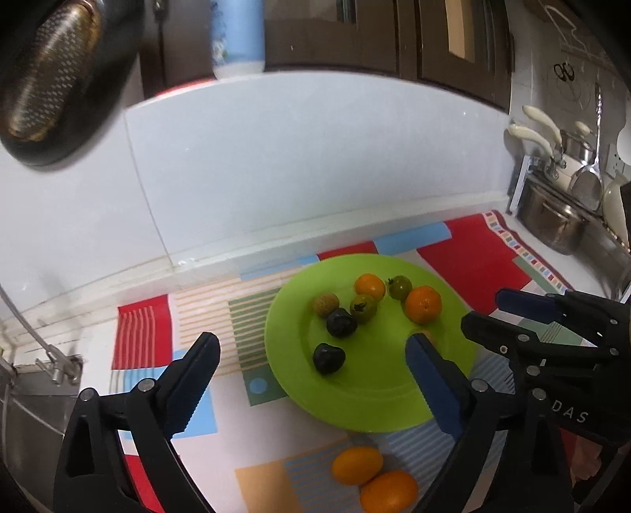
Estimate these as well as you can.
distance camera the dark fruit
198 millimeters
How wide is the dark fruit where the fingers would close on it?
28 millimeters
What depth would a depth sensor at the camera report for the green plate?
161 millimeters
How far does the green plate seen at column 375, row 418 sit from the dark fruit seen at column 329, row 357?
66 millimeters
